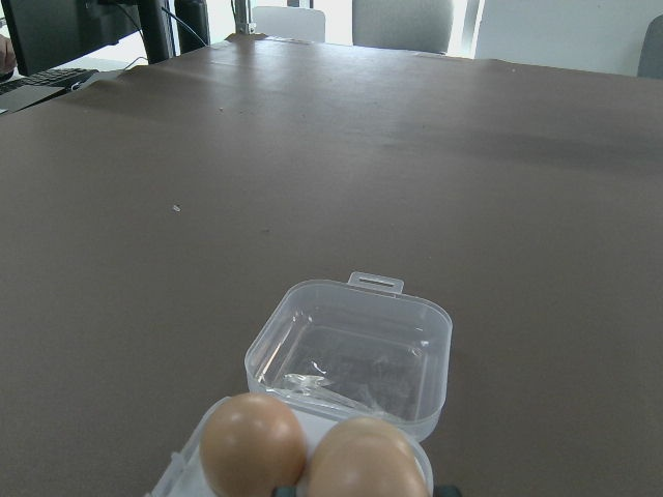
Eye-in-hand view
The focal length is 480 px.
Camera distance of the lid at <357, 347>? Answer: 29.6 centimetres
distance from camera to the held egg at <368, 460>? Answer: 17.1 centimetres
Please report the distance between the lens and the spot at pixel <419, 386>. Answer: 27.2 centimetres
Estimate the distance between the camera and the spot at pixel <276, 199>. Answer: 45.6 centimetres
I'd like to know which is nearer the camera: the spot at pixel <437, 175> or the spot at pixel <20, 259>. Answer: the spot at pixel <20, 259>
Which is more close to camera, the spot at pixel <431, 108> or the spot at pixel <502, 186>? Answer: the spot at pixel <502, 186>
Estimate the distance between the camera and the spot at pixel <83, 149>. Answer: 53.9 centimetres
